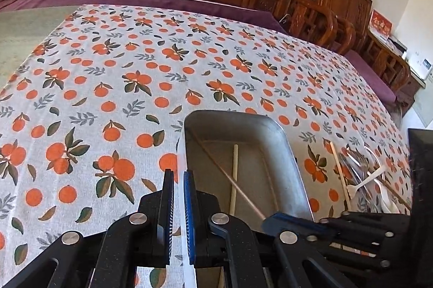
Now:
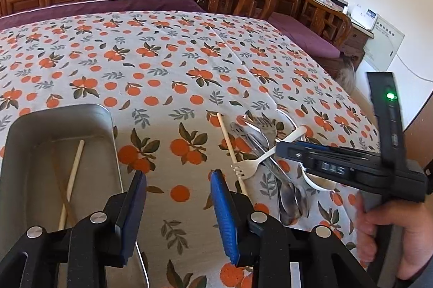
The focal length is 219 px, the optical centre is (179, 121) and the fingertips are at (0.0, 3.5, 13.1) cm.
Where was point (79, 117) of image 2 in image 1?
[246, 125]
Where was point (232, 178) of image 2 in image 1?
[342, 197]
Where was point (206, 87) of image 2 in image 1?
[319, 116]
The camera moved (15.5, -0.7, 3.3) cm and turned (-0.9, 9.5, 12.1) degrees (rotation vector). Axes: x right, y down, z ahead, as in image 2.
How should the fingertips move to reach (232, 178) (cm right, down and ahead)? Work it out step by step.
In image 1: (342, 197)
Lens distortion: too large to triangulate
Estimated depth ≈ 25.3 cm
Right of the camera ≈ 6.4 cm
Down from the camera ≈ 6.9 cm
From the fingertips = (right, down, depth) − fingertips = (6.4, 6.9, 25.3) − (0.0, 3.5, 13.1) = (6.4, 3.4, 12.2) cm
Between the fingers? no
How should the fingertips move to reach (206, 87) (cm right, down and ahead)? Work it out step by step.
In image 1: (319, 116)
Lens distortion: too large to triangulate
Estimated depth ≈ 37.1 cm
Right of the camera ≈ 4.7 cm
Down from the camera ≈ -6.0 cm
From the fingertips = (right, down, depth) − fingertips = (4.7, -6.0, 37.1) − (0.0, 3.5, 13.1) = (4.7, -9.5, 24.0) cm
Between the fingers? no
